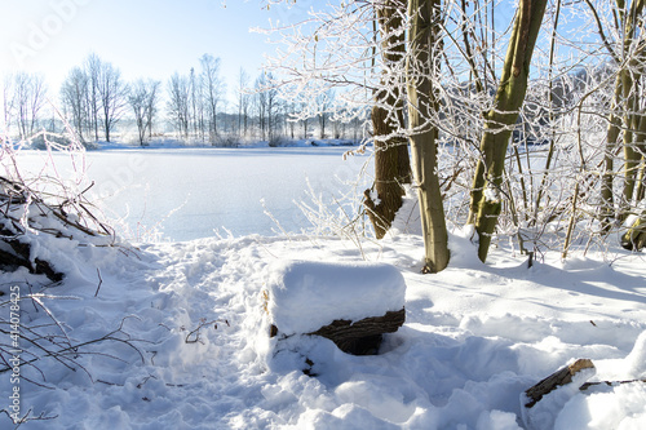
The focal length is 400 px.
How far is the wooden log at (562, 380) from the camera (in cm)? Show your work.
Edge pixels: (524, 404), (592, 362)
True size ≈ 35.4 cm
Apparent size = √((592 − 524)² + (404 − 362)²) = 80 px
Distance = focal length × true size / apparent size = 400 × 35.4 / 80 = 177.0 cm
